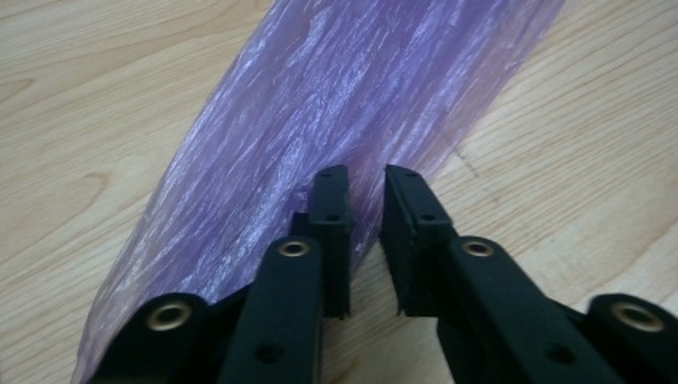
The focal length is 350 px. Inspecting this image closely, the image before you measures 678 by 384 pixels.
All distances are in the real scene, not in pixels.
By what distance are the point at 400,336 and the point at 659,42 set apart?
16.5cm

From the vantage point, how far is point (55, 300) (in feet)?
0.346

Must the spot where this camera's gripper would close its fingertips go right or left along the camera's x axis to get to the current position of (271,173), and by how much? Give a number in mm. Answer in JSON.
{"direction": "left", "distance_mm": 30}

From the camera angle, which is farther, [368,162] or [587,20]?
[587,20]

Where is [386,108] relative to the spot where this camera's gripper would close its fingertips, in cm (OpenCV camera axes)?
(0.5, -2.9, 0.1)

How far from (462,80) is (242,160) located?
7.9cm

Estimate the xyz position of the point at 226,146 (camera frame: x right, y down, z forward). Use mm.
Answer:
(-35, -14, 107)

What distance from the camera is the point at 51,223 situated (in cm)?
11.7

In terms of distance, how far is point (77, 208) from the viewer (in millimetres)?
119

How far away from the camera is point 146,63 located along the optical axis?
150 millimetres

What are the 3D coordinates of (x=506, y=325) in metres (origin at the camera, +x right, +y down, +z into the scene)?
(0.024, 0.019, 0.050)

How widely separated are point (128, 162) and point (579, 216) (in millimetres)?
158

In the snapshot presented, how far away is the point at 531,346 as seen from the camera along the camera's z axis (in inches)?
1.83

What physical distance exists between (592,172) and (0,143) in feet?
0.718

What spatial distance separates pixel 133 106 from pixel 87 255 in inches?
2.43

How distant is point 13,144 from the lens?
132 mm

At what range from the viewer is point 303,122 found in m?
0.111

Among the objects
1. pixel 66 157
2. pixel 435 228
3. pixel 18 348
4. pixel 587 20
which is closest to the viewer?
pixel 435 228

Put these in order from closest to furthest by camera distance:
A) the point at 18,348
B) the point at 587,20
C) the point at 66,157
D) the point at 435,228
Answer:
the point at 435,228
the point at 18,348
the point at 66,157
the point at 587,20

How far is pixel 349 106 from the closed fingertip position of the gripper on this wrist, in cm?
3.1

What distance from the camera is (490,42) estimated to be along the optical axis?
0.423ft

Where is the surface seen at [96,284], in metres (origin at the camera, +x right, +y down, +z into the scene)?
(-0.076, 0.029, 0.108)

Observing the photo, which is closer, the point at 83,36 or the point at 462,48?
the point at 462,48

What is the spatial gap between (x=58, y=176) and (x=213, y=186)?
7.0cm

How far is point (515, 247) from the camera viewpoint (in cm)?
10.8

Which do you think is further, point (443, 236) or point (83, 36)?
point (83, 36)

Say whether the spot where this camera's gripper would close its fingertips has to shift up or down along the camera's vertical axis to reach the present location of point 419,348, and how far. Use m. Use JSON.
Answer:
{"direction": "down", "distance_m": 0.042}
